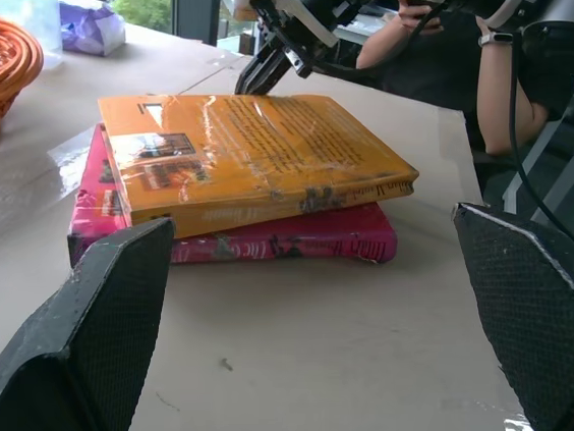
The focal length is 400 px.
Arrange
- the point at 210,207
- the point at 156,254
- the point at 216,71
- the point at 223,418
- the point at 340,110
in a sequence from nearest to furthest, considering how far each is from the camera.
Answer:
the point at 156,254
the point at 223,418
the point at 210,207
the point at 340,110
the point at 216,71

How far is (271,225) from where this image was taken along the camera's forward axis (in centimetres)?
27.2

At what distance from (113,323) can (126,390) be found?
14 millimetres

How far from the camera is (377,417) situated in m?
0.200

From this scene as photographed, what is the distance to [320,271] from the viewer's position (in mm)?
274

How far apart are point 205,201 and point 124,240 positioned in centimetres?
17.2

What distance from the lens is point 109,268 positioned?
6.7 cm

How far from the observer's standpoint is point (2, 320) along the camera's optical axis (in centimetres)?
19.5

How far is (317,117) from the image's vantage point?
0.371m

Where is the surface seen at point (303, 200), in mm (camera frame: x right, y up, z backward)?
(11, 11, -278)

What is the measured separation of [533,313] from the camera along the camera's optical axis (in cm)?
7.0

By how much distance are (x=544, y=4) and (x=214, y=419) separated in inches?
13.62

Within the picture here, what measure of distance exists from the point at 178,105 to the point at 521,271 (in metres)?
0.312

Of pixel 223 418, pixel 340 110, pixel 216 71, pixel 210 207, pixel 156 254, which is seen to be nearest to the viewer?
pixel 156 254

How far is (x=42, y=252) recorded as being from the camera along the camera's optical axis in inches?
9.23

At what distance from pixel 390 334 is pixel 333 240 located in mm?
72

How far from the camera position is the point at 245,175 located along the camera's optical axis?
0.273m

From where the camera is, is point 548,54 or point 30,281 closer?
point 30,281

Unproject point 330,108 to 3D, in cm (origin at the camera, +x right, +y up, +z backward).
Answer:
(4.2, 10.5, -39.5)

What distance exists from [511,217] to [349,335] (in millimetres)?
168

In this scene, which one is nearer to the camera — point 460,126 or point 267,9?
point 267,9

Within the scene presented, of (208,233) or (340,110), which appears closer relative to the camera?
(208,233)

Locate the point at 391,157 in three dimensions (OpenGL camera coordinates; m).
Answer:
(0.086, 0.048, -0.335)
